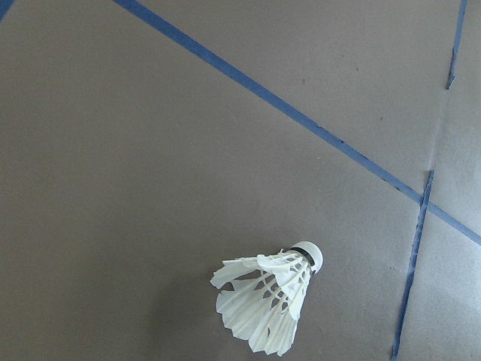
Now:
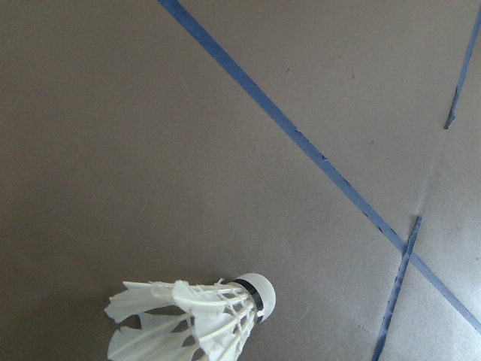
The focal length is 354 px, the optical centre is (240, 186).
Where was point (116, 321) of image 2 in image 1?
[218, 287]
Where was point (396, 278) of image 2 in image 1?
[417, 225]
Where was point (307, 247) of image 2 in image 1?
[339, 215]
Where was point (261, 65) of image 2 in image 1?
[282, 82]
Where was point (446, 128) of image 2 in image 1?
[447, 88]
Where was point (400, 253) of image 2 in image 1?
[418, 204]
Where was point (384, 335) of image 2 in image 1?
[412, 272]
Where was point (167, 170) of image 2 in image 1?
[230, 180]
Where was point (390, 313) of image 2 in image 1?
[415, 254]
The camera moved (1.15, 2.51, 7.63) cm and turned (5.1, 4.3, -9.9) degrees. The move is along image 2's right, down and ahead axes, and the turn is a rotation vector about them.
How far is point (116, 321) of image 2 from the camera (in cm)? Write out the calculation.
Match in image 1: (218, 287)
Lens distortion: small
Corrected for the turn = (218, 287) rotated by (-5.1, -4.3, 9.9) degrees = (170, 315)
Parallax in x = 170 − 116 = 54 px
Pixels from centre = 170 − 240 = -70 px
Depth = (focal length × move right − pixels from centre × move ahead) ÷ parallax = (354 × 1.15 − (-70) × 7.63) ÷ 54 = (407.1 − (-534.1)) ÷ 54 = 941.2 ÷ 54 = 17.4 cm
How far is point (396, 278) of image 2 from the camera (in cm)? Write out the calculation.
Match in image 1: (417, 225)
Lens distortion: small
Corrected for the turn = (417, 225) rotated by (-5.1, -4.3, 9.9) degrees = (376, 283)
Parallax in x = 376 − 396 = -20 px
Pixels from centre = 376 − 240 = 136 px
Depth = (focal length × move right − pixels from centre × move ahead) ÷ parallax = (354 × 1.15 − 136 × 7.63) ÷ (-20) = (407.1 − 1037.68) ÷ (-20) = -630.58 ÷ (-20) = 31.5 cm
